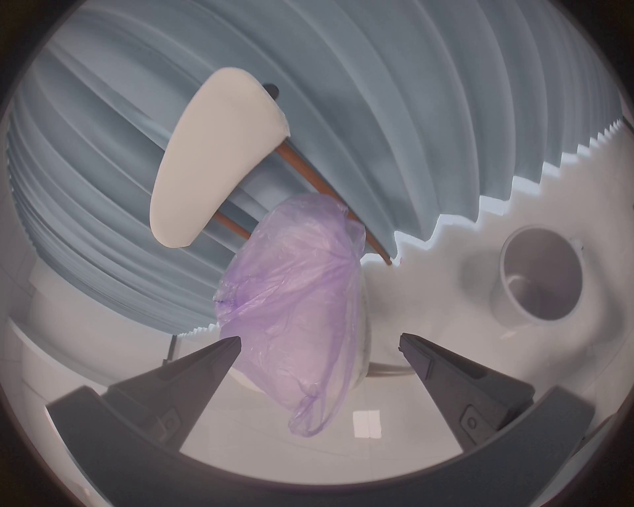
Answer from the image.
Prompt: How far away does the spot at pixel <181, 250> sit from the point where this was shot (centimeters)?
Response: Maybe 58.4 centimeters.

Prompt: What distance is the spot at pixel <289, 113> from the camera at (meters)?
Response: Around 0.299 meters.

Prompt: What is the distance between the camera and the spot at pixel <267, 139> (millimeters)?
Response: I'd say 243 millimeters.

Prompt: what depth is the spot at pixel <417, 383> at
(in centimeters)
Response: The spot at pixel <417, 383> sits about 41.5 centimeters away.

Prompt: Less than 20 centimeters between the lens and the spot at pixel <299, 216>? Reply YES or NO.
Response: NO

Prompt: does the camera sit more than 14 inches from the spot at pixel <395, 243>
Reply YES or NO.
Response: YES

